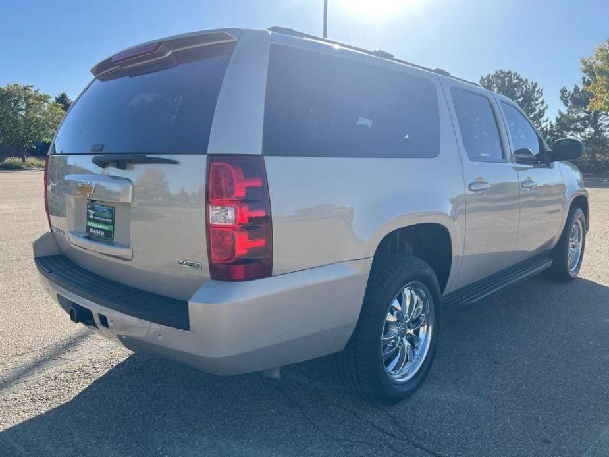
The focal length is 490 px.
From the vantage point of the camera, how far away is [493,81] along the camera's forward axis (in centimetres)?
4600

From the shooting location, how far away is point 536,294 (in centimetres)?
498

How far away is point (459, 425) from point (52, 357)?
2.68 meters

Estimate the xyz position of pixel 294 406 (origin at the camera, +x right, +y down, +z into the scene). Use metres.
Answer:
(-0.06, 1.02, 2.79)

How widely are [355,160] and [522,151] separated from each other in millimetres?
2434

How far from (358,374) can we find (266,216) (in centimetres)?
108

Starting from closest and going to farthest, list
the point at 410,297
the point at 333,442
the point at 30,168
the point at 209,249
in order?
1. the point at 209,249
2. the point at 333,442
3. the point at 410,297
4. the point at 30,168

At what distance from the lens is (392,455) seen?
2.35 metres

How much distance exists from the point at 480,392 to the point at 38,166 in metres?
46.8

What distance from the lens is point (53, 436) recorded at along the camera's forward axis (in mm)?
2461

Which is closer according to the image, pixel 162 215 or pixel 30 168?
pixel 162 215

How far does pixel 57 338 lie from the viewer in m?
3.70

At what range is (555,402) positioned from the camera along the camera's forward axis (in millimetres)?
2838

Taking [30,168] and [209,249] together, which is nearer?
[209,249]

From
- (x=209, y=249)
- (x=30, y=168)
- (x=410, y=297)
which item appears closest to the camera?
(x=209, y=249)

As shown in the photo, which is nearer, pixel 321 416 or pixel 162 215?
pixel 162 215

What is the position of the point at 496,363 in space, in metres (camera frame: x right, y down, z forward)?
(1.33, 0.93, 3.37)

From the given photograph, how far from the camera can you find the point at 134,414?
2674 millimetres

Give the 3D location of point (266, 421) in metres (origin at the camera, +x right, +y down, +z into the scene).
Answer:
(-0.20, 1.05, 2.63)

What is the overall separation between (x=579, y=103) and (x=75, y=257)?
4409 cm

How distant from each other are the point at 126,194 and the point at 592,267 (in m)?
5.89

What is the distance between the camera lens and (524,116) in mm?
4730

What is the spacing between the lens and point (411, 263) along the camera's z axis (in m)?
2.81
